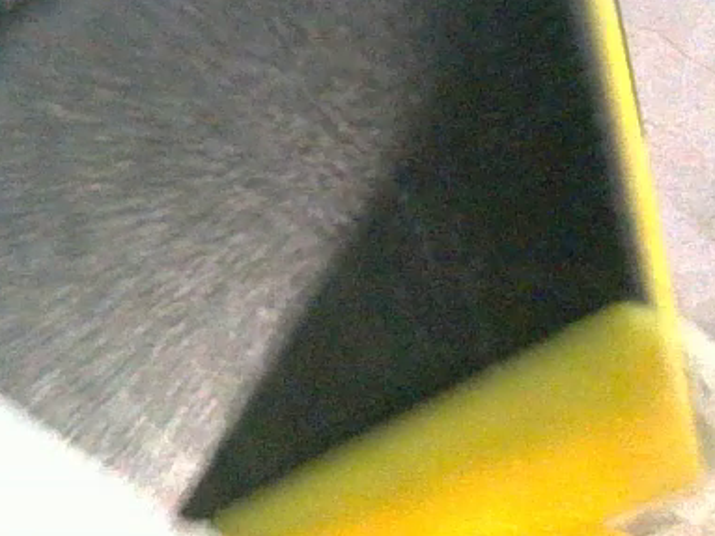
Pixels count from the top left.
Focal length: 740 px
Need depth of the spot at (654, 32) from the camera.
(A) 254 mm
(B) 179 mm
(A)
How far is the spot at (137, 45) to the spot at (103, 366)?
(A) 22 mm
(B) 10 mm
(A)
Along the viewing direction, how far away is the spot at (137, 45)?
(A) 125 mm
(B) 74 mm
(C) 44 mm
(C)
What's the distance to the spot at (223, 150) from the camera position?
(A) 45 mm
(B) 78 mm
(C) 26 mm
(A)
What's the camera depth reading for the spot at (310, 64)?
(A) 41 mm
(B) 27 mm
(A)
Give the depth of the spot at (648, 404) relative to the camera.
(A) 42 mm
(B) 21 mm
(A)
